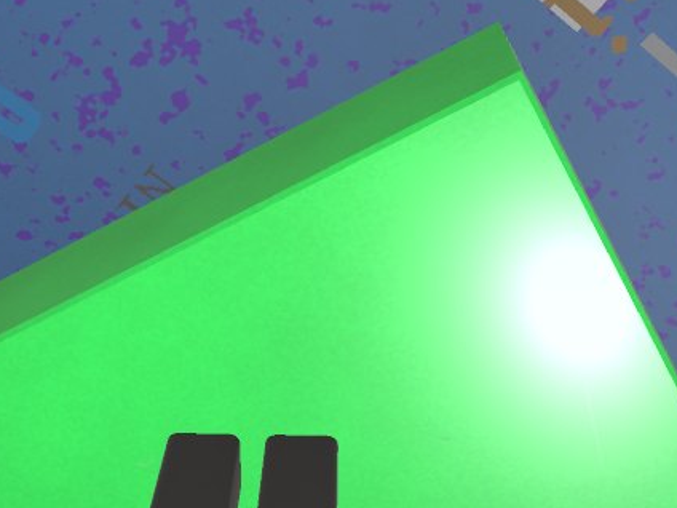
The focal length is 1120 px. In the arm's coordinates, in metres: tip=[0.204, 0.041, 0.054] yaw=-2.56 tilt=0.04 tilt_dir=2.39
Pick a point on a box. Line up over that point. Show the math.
Box: pixel (254, 321)
Going straight down, the gripper lands at: (260, 398)
Gap right in the image: about 0.000 m
Gap up in the image: about 0.013 m
Image right, in the arm's axes = (cos(yaw), sin(yaw)) = (cos(-2.56), sin(-2.56)) = (-0.836, -0.549)
Image up, in the arm's axes = (-sin(yaw), cos(yaw)) = (0.549, -0.836)
Move = gap right * image right + gap up * image up = 0.000 * (-0.836, -0.549) + 0.013 * (0.549, -0.836) = (0.007, -0.011) m
Target = tip + move = (0.204, 0.041) + (0.007, -0.011) = (0.211, 0.030) m
Length of the move = sqrt(0.007^2 + (-0.011)^2) = 0.013 m
Lined up before the move (within 0.02 m)? 0.013 < 0.02, so yes
